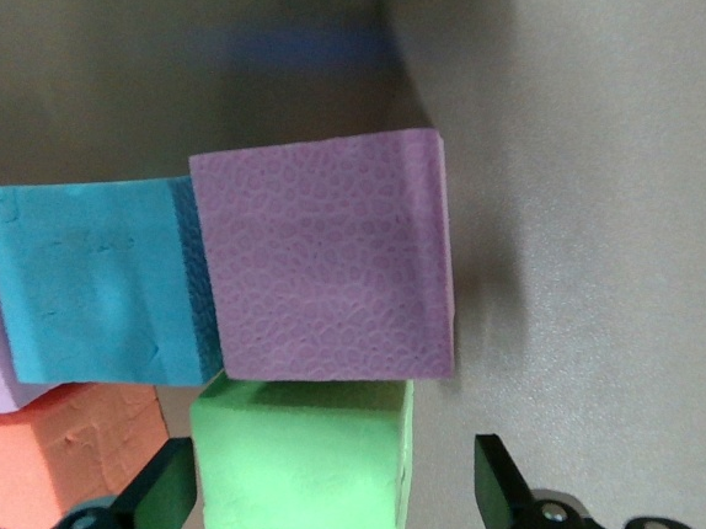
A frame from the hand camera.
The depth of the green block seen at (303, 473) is 13.0 centimetres.
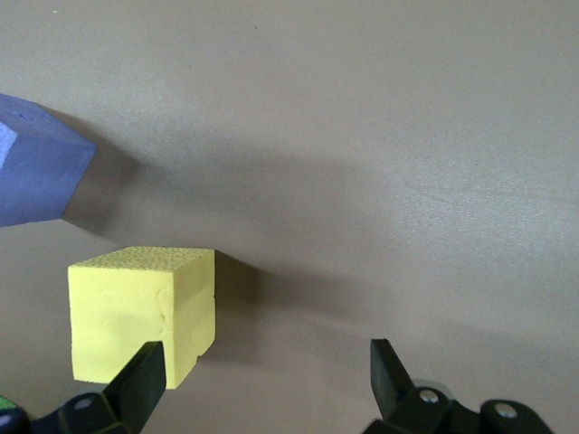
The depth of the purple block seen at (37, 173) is 19.9 centimetres.
